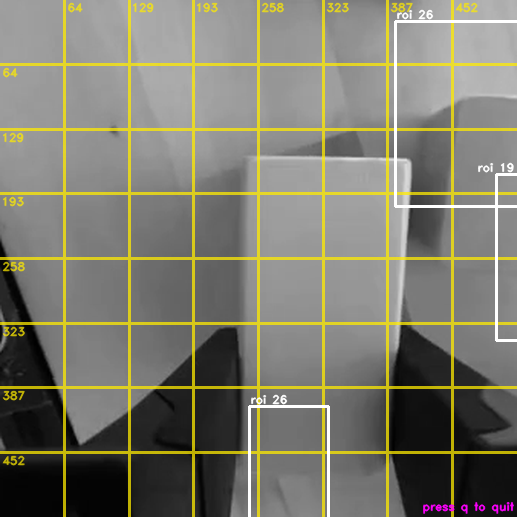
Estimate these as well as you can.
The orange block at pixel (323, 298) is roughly three centimetres across.
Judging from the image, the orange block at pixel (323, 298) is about six centimetres long.
